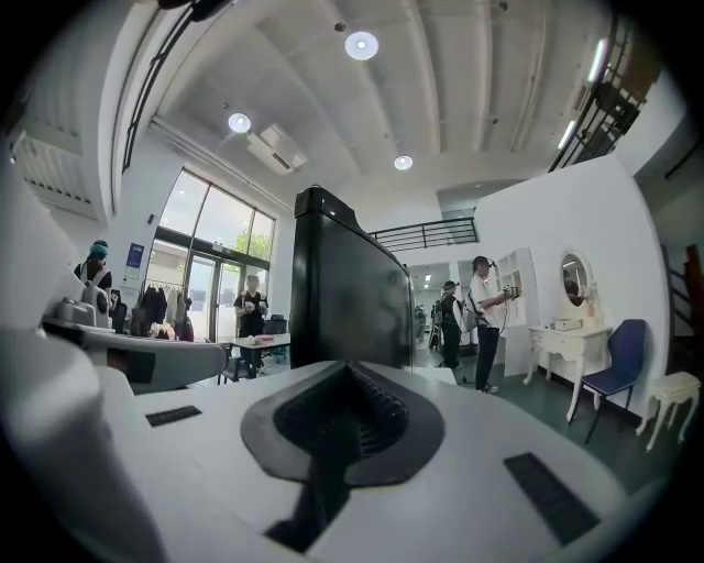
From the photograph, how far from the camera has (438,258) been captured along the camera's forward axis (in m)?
4.41

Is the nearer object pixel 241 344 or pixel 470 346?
pixel 241 344

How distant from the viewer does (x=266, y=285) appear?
5.42 m

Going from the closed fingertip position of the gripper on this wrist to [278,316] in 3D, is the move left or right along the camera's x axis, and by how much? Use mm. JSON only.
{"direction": "left", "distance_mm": 1912}

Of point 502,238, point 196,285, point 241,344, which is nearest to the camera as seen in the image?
point 241,344

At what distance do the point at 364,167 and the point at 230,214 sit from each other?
4813mm

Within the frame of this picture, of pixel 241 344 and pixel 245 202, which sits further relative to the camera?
pixel 245 202

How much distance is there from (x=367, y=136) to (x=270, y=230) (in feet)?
15.10

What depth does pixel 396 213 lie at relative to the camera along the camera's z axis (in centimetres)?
524.6

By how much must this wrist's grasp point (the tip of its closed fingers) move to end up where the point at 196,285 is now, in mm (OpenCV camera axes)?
(-3885, 68, 3209)

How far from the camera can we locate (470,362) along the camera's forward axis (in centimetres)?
307.4

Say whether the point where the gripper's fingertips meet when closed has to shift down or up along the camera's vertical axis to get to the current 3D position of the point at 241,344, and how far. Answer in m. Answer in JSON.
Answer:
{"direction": "down", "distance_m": 0.632}

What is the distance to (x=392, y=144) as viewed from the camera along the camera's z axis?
4.36 meters

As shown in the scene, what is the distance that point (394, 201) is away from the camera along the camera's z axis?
5.32 meters

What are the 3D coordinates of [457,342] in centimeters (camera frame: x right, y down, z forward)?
(227.6, 132.6, 308.5)

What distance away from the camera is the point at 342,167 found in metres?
5.30

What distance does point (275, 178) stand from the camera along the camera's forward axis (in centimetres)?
502.9

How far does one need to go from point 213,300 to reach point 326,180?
18.302 feet

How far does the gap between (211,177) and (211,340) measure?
443.1 cm

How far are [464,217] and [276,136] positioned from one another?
6.11 meters

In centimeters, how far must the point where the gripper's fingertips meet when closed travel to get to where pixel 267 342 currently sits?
202.2

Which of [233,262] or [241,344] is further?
[233,262]

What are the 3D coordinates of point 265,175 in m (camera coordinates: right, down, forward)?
(-2.804, -3.484, 4.620)

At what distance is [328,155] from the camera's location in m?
4.74

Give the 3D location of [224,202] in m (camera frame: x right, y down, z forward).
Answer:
(-3.766, -2.336, 4.032)

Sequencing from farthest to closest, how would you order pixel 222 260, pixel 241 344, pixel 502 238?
pixel 222 260
pixel 502 238
pixel 241 344

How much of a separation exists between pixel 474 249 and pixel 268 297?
6504 mm
